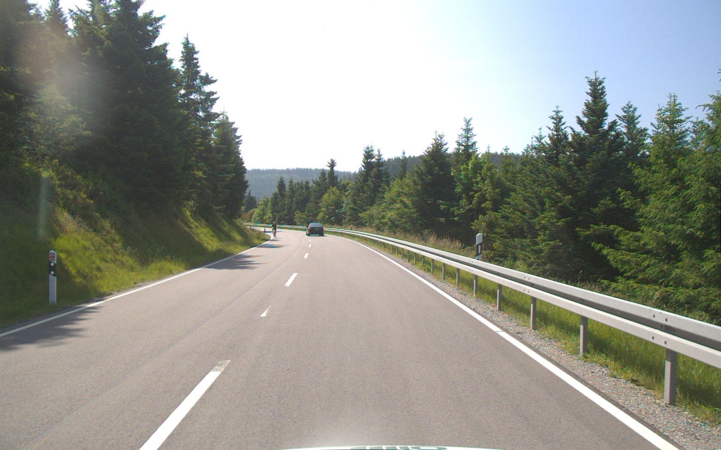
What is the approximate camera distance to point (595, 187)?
26670 millimetres

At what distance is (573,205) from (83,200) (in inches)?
809

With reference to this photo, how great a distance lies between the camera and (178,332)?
865 centimetres

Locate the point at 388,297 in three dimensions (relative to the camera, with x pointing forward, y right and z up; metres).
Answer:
(12.75, 0.47, -1.52)

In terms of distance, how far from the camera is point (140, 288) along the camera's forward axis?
15042 mm

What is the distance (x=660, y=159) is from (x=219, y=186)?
36622 mm

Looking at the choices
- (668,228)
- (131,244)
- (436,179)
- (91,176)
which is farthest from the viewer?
(436,179)

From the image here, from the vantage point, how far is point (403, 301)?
473 inches

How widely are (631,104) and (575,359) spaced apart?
28.1 meters

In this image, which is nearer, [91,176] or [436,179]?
[91,176]

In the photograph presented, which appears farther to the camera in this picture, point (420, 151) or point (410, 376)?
point (420, 151)

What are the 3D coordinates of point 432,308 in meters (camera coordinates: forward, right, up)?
(11.15, 1.22, -1.53)

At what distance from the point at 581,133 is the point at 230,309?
68.5ft

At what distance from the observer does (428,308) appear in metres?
11.2

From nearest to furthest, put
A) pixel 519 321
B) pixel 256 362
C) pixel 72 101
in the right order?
pixel 256 362, pixel 519 321, pixel 72 101

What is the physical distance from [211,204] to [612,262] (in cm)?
3171

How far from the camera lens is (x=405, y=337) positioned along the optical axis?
8358 millimetres

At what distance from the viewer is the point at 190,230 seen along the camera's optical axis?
120 ft

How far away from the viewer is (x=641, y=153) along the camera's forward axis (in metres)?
26.0

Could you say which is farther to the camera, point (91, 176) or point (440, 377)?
point (91, 176)

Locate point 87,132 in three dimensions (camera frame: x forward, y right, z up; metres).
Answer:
(30.64, -14.10, 4.29)

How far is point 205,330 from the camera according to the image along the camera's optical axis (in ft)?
28.8

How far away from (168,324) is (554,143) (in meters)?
29.0
